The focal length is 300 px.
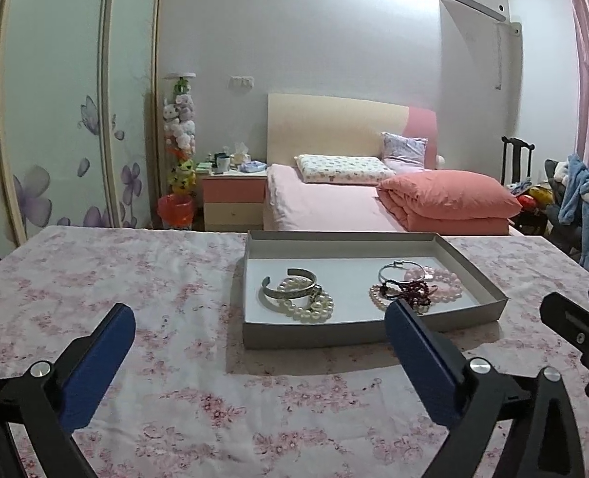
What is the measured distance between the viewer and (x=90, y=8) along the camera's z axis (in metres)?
0.85

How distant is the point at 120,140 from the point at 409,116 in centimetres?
219.5

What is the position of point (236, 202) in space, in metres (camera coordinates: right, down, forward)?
(-0.406, -0.258, 2.075)

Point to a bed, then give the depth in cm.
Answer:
[339, 204], 161.4 cm

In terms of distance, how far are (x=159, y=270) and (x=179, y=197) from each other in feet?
5.94

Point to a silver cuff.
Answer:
(292,284)

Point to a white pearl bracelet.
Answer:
(310,308)

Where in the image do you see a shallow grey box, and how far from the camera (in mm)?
[325,336], 278 mm

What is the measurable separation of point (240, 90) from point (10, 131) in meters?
1.76

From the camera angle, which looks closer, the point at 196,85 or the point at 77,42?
the point at 77,42

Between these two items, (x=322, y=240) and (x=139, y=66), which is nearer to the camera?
(x=322, y=240)

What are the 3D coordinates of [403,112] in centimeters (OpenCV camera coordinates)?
(93.8, -103.4, 224.2)

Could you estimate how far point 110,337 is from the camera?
8.2cm

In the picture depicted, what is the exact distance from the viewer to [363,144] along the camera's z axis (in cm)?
229.1

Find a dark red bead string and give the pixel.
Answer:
[410, 292]

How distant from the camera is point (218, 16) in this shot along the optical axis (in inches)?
70.39

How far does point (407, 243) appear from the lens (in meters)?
0.48

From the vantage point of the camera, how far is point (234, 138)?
2212 mm

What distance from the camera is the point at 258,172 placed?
6.818 ft

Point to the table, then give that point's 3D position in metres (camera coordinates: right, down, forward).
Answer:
[183,394], at (-0.089, 0.133, 0.217)

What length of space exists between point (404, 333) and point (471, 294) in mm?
360

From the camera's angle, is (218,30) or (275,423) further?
(218,30)

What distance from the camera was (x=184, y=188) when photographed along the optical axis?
209.0 cm
